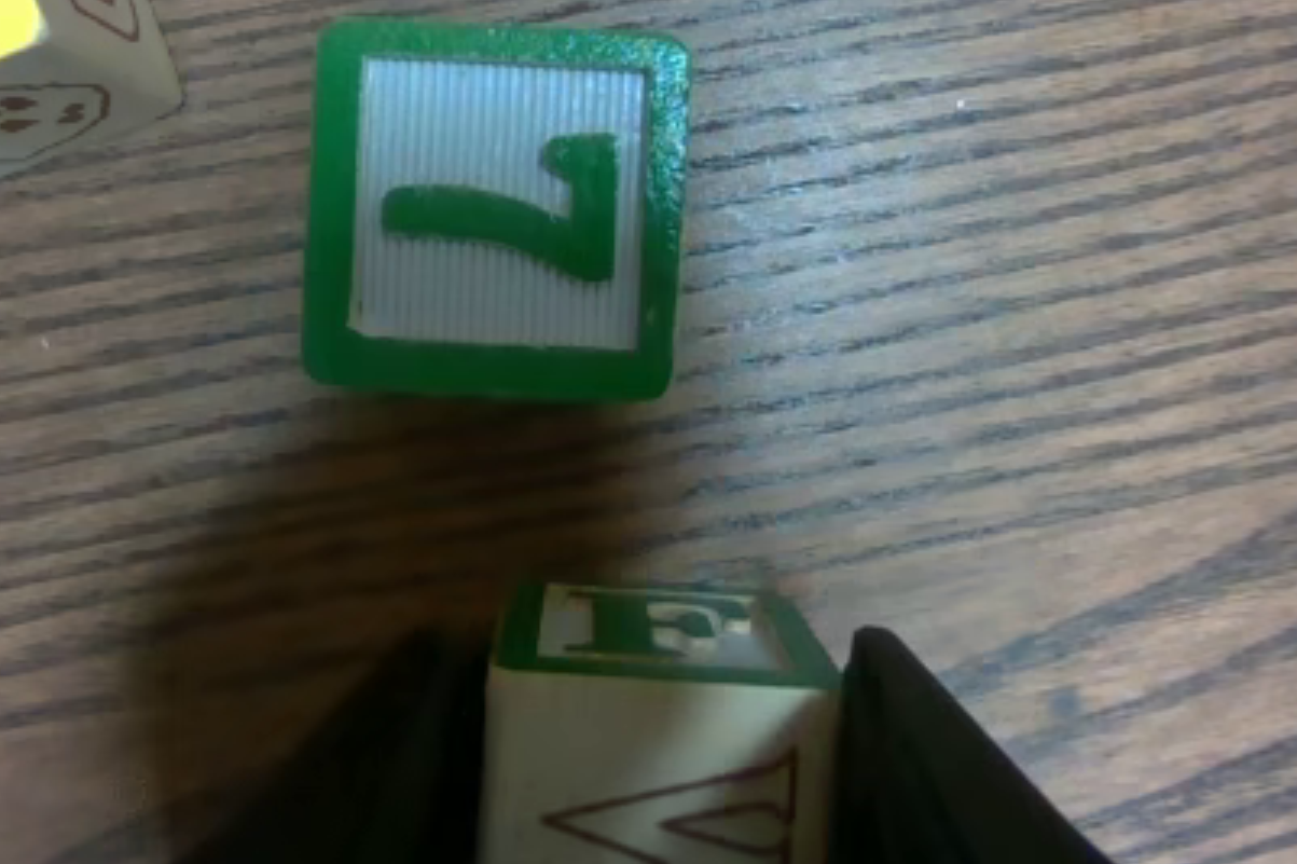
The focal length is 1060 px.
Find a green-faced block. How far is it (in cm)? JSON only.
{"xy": [496, 131], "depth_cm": 8.3}
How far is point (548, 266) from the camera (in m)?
0.083
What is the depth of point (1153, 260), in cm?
11.6
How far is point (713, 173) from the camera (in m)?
0.114
